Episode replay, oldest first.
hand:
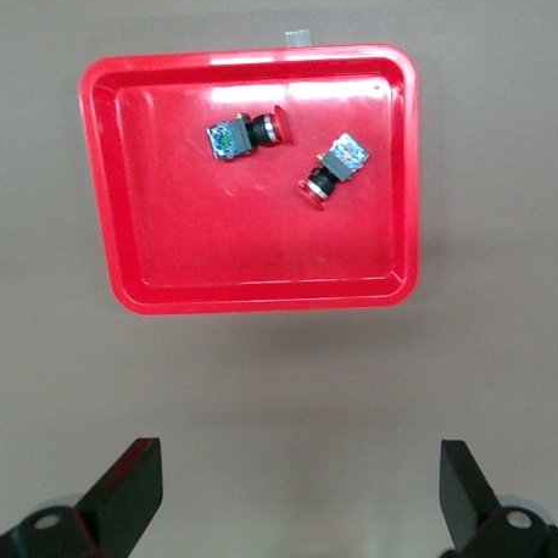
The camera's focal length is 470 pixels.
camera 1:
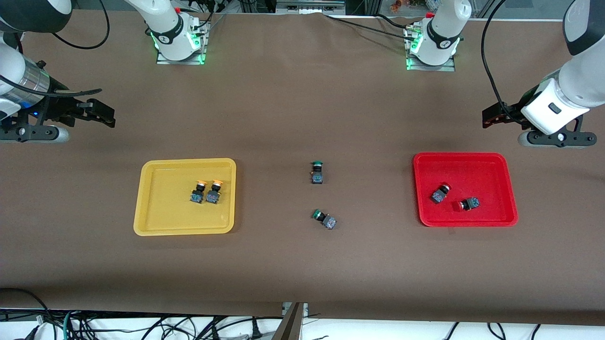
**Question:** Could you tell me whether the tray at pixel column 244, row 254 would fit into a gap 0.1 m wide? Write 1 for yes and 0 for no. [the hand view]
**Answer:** 0

